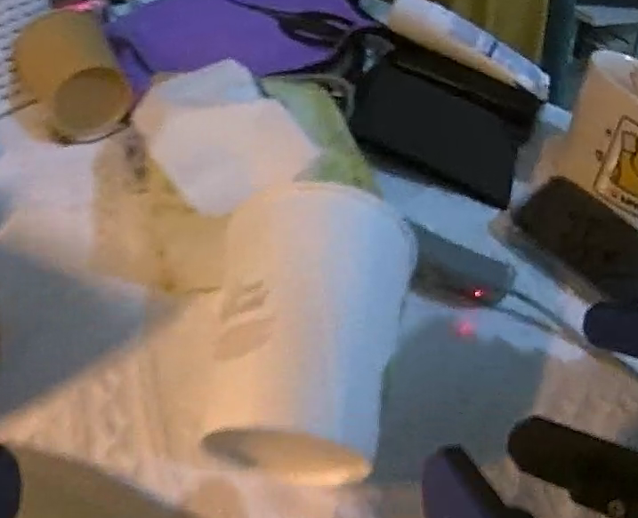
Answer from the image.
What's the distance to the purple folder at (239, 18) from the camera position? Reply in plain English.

The distance from the camera to the purple folder at (239, 18) is 39.0 centimetres.

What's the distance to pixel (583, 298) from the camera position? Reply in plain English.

The distance from the camera to pixel (583, 298) is 25.3 centimetres.

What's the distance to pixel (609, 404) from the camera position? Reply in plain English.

The distance from the camera to pixel (609, 404) is 21.0 centimetres.

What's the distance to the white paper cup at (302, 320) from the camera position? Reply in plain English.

The distance from the camera to the white paper cup at (302, 320) is 15.2 centimetres.

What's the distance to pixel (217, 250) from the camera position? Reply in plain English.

The distance from the camera to pixel (217, 250) is 21.2 centimetres.

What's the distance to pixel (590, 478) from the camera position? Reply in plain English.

The distance from the camera to pixel (590, 478) is 12.1 centimetres.

